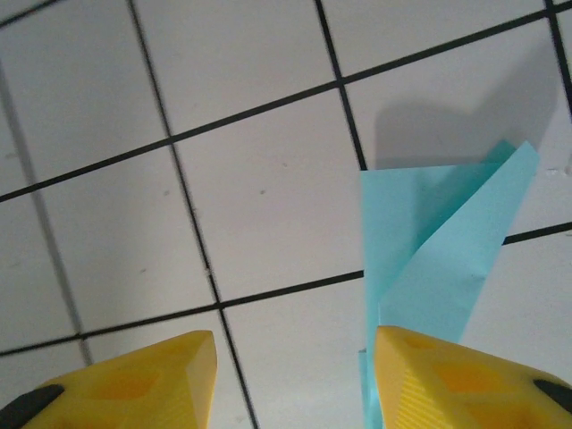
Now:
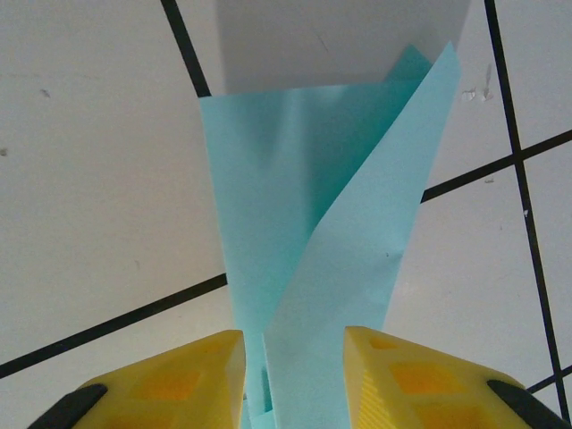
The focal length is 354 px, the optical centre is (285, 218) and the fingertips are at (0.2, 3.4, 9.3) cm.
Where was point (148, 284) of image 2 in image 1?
[319, 269]
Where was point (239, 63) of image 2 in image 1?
[385, 151]
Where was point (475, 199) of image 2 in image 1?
[556, 247]
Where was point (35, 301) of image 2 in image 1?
[259, 269]
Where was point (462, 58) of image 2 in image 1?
[547, 147]
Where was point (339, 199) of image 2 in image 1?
[435, 235]
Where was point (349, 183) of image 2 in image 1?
[443, 225]
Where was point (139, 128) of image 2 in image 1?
[327, 185]
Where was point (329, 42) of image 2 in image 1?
[444, 138]
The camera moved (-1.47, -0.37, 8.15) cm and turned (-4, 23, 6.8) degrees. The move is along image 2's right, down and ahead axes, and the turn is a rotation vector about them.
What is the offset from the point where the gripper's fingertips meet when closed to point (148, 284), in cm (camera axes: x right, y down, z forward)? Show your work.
In image 1: (319, 269)
Lens distortion: small
With the camera's turn undone = (319, 269) rotated by (4, -23, -6.8) degrees = (179, 249)
Shift in y = 249 − 284 = -35 px
Pixels from centre = 249 − 218 = 31 px
Depth = (focal length × move down − pixels from centre × move ahead) / shift = (354 × (-0.37) − 31 × 8.15) / (-35) = (-130.98 − 252.65) / (-35) = -383.63 / (-35) = 11.0 cm
Right of the camera = (x − centre x) × depth / focal length = (148 − 285) × 11.0 / 354 = -4.3 cm
Down from the camera = (y − centre y) × depth / focal length = (284 − 218) × 11.0 / 354 = 2.1 cm
From the fingertips = (right, down, depth) − fingertips = (-4.3, 2.1, 11.0) − (0.2, 3.4, 9.3) = (-4.5, -1.3, 1.7) cm
Is that point where the fingertips would close? no
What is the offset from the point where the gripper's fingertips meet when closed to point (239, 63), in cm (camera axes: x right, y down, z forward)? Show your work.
In image 1: (385, 151)
Lens distortion: small
With the camera's turn undone = (385, 151) rotated by (4, -23, -6.8) degrees = (231, 124)
Shift in y = 124 − 63 = 61 px
Pixels from centre = 124 − 218 = -94 px
Depth = (focal length × move down − pixels from centre × move ahead) / shift = (354 × (-0.37) − (-94) × 8.15) / 61 = (-130.98 − (-766.1)) / 61 = 635.12 / 61 = 10.4 cm
Right of the camera = (x − centre x) × depth / focal length = (239 − 285) × 10.4 / 354 = -1.4 cm
Down from the camera = (y − centre y) × depth / focal length = (63 − 218) × 10.4 / 354 = -4.6 cm
From the fingertips = (right, down, depth) − fingertips = (-1.4, -4.6, 10.4) − (0.2, 3.4, 9.3) = (-1.6, -8.0, 1.1) cm
Is that point where the fingertips would close? no
